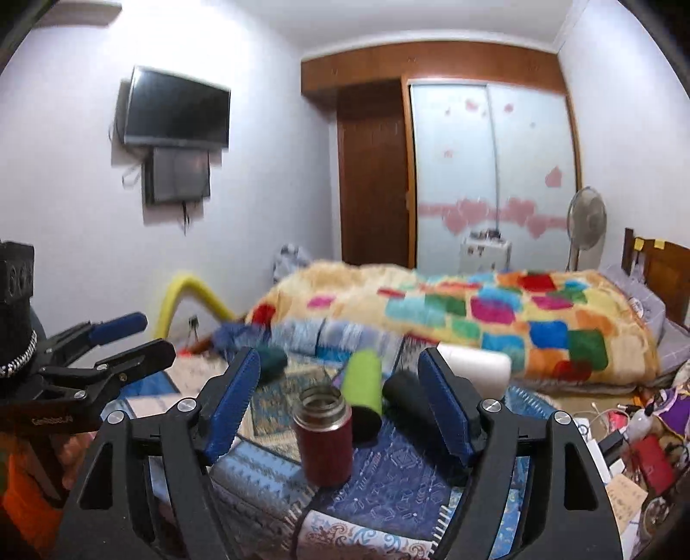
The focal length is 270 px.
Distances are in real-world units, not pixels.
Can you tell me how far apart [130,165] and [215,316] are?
104.7 centimetres

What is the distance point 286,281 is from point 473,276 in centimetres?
82.8

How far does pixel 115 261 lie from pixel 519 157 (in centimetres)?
272.5

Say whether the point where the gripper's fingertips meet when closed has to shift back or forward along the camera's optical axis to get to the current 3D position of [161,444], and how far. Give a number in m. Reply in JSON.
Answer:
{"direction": "back", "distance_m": 0.077}

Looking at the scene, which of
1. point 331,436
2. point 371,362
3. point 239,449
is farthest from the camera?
point 371,362

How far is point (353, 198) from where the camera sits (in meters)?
2.884

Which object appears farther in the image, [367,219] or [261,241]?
[367,219]

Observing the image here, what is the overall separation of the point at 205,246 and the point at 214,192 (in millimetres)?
342

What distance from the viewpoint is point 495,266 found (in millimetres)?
1598

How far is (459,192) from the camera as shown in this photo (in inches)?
74.96

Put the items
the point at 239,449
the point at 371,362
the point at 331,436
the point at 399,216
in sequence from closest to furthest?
the point at 331,436
the point at 239,449
the point at 371,362
the point at 399,216

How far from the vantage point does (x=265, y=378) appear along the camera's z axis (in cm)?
45.8

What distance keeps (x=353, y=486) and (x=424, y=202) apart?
2151 mm

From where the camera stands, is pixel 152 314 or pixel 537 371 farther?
pixel 152 314

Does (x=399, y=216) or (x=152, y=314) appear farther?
(x=399, y=216)

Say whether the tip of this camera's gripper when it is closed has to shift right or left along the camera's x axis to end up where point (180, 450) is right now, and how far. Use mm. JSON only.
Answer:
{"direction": "left", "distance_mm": 42}

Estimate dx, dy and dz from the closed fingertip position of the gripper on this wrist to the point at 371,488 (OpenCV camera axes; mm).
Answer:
(39, 197, 112)

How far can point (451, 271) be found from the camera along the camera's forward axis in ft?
6.908

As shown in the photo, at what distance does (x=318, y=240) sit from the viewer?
2.754 meters

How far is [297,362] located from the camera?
1.778 ft

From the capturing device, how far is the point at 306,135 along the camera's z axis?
2324 millimetres

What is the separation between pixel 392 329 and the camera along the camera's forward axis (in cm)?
69.3

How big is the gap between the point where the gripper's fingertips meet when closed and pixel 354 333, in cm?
57.4

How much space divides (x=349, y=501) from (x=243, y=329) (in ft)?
2.436

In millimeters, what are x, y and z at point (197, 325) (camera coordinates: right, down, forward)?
(-836, 239, 1430)

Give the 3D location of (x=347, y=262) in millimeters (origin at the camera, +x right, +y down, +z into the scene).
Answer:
(124, -276, 3144)

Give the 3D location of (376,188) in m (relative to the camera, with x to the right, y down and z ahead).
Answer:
(0.422, -1.056, 2.742)
